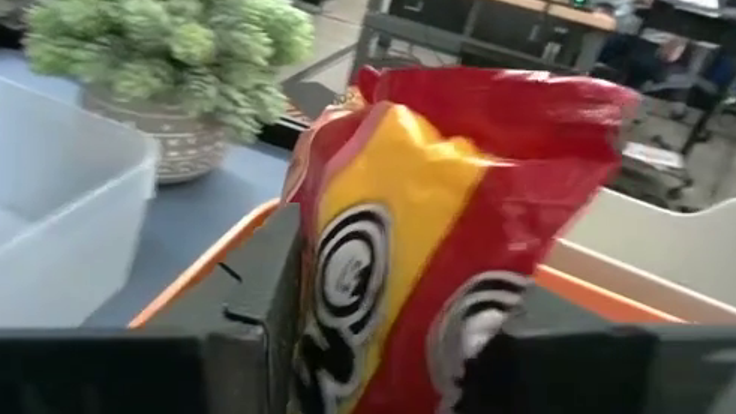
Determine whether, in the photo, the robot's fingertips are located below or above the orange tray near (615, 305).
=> The robot's fingertips appear above the orange tray near (615, 305) in the photo.
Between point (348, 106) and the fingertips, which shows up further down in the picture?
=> In the picture, the fingertips appear further down.
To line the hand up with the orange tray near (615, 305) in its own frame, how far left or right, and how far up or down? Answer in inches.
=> The gripper should go 3.4 inches to the right and 1.7 inches down.
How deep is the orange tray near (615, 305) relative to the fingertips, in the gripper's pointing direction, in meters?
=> 0.028 meters.
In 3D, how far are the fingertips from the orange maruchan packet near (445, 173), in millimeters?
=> Something like 50 millimeters.
